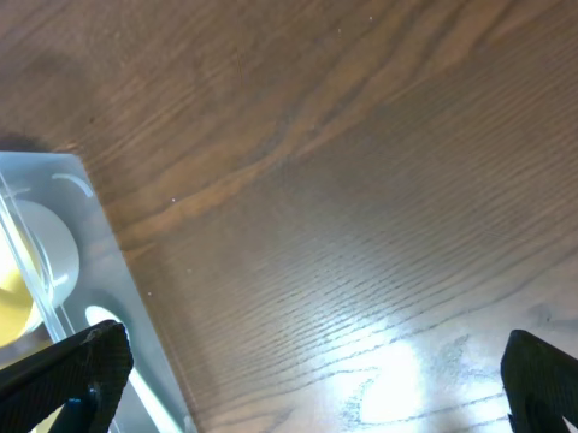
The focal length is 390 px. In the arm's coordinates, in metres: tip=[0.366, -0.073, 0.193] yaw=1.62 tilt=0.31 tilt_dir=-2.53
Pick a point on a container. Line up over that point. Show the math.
Container: pixel (29, 188)
Going straight down, the gripper lands at: (358, 217)
Offset right in the picture ≈ -0.240 m
Offset up in the picture ≈ 0.022 m
Picture right, in the arm's axes = (cos(yaw), sin(yaw)) = (cos(1.62), sin(1.62)) = (-0.049, 0.999)
Picture up, in the arm's axes = (-sin(yaw), cos(yaw)) = (-0.999, -0.049)
Move = offset right × picture right + offset up × picture up = -0.240 × (-0.049, 0.999) + 0.022 × (-0.999, -0.049) = (-0.010, -0.241) m
Goal = tip + move = (0.366, -0.073) + (-0.010, -0.241) = (0.356, -0.314) m
Distance to move = √((-0.010)² + (-0.241)²) = 0.241 m
Already lined up (within 0.02 m)? 0.241 ≥ 0.02, so no
